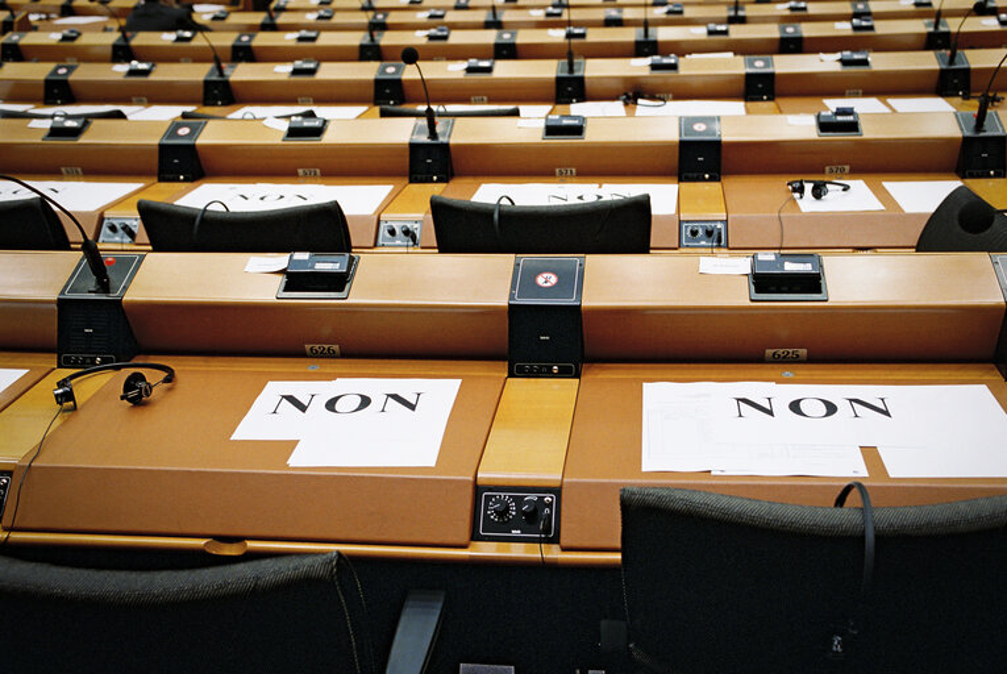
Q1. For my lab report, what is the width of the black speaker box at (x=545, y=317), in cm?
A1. About 11.4 centimeters.

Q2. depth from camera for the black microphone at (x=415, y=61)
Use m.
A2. 2.193 meters or so.

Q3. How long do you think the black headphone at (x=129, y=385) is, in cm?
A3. About 18.3 centimeters.

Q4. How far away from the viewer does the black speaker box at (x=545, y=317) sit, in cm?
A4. Somewhere near 150.4 centimeters.

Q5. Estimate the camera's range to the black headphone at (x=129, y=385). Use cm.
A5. Depth: 148.5 centimeters.

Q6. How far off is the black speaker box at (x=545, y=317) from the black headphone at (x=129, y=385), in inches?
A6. I get 24.9 inches.

